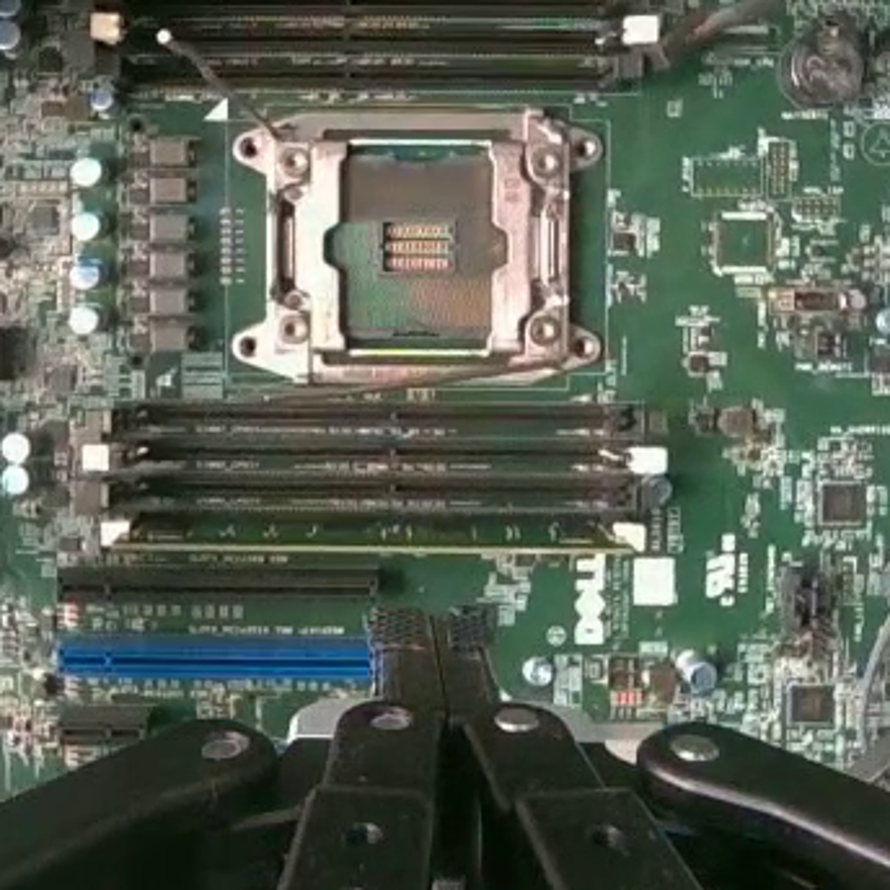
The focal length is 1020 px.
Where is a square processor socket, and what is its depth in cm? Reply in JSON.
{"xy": [415, 234], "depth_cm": 28.6}
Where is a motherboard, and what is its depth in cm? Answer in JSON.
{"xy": [353, 291], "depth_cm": 28.6}
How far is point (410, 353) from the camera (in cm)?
28.5
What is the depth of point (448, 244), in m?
0.286
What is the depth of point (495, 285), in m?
0.284
